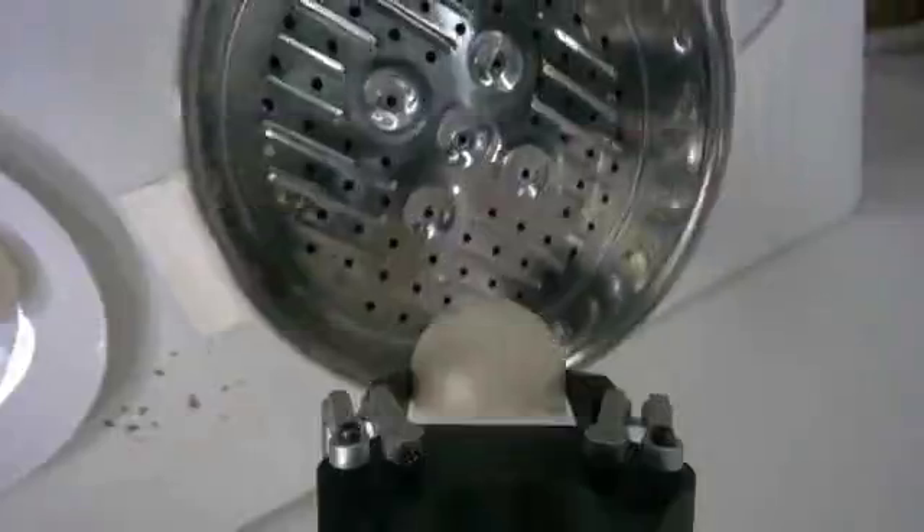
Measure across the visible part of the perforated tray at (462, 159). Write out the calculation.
Real size: about 29.3 cm
Opposite edges: (192, 192), (716, 192)
Size in the image = 716 - 192 = 524 px
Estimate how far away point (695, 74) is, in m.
0.290
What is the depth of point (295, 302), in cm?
27.4
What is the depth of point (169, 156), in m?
0.386
